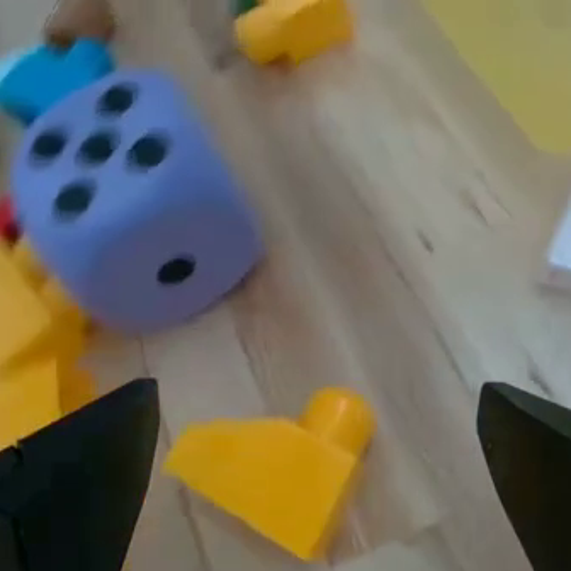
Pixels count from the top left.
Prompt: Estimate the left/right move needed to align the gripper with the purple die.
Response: left by 2.4 inches

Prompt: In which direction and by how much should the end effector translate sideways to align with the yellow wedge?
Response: left by 0.4 inches

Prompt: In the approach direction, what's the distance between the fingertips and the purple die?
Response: approx. 4.0 inches

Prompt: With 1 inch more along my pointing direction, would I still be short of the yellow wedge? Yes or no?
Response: yes

